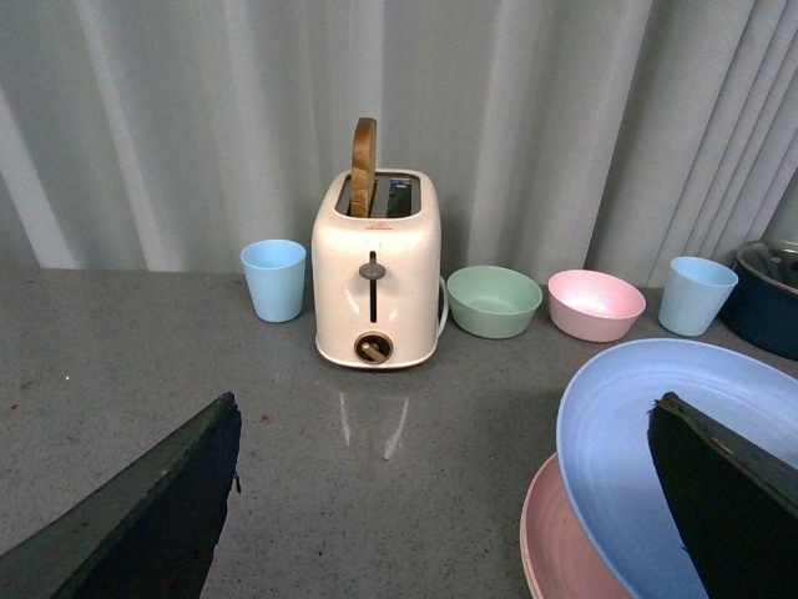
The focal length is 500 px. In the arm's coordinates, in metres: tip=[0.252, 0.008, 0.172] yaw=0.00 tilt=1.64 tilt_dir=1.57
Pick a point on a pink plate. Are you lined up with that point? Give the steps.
Pink plate: at (561, 549)
Spot straight below the gripper: below the image
Error right in the image ≈ 0.120 m
Error up in the image ≈ 0.166 m
Image right, in the arm's axes = (cos(yaw), sin(yaw)) = (cos(0.00), sin(0.00)) = (1.000, 0.000)
Image up, in the arm's axes = (-sin(yaw), cos(yaw)) = (0.000, 1.000)
Move = error right × image right + error up × image up = 0.120 × (1.000, 0.000) + 0.166 × (0.000, 1.000) = (0.120, 0.166) m
Target = tip + move = (0.252, 0.008) + (0.120, 0.166) = (0.372, 0.174) m
Length of the move = √(0.120² + 0.166²) = 0.205 m
Lined up (within 0.02 m)? 0.205 ≥ 0.02, so no
